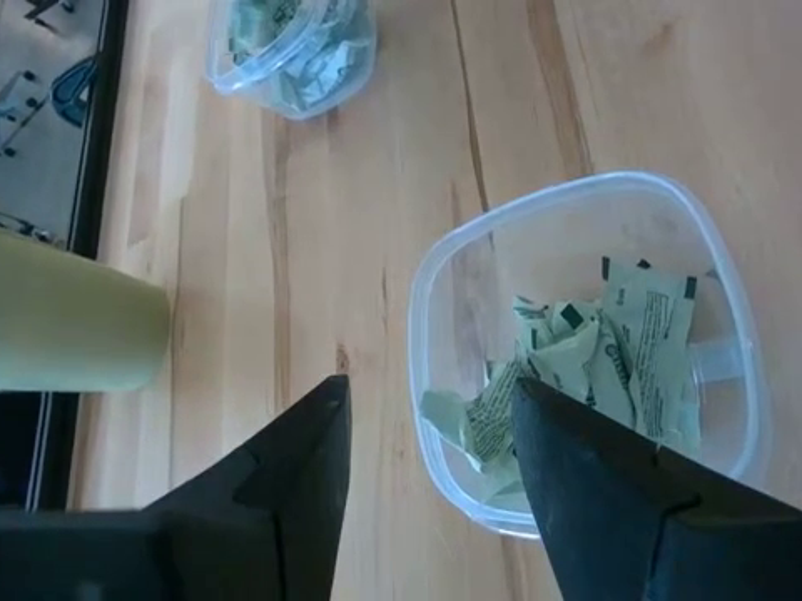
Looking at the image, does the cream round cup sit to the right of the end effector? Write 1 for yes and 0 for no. 0
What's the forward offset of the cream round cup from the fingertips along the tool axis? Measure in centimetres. 17.6
